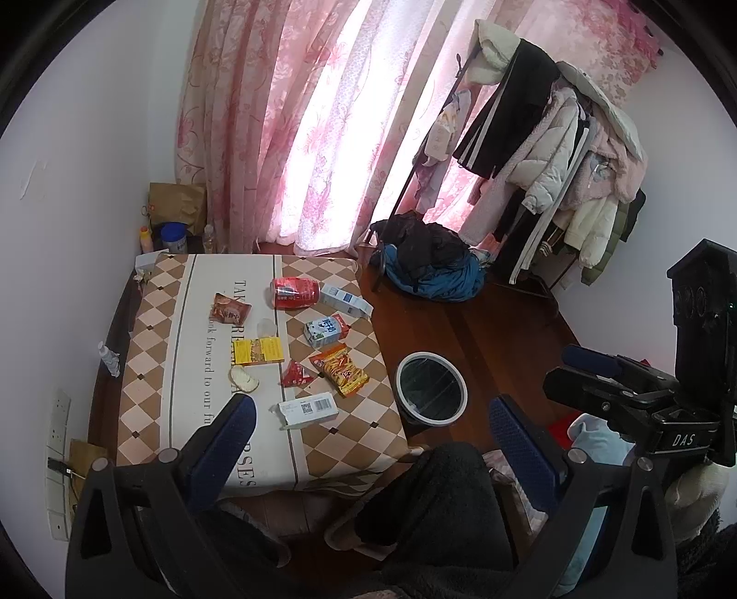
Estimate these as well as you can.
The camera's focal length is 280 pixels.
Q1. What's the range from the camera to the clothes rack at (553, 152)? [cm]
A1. 84.0 centimeters

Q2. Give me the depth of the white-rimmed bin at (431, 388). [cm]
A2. 96.6 centimeters

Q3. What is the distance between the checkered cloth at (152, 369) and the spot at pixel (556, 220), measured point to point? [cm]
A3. 178.3 centimeters

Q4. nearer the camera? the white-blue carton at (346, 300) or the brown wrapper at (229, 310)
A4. the brown wrapper

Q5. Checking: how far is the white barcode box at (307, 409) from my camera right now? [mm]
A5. 463 millimeters

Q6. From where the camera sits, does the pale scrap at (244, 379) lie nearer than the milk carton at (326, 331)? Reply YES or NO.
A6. YES

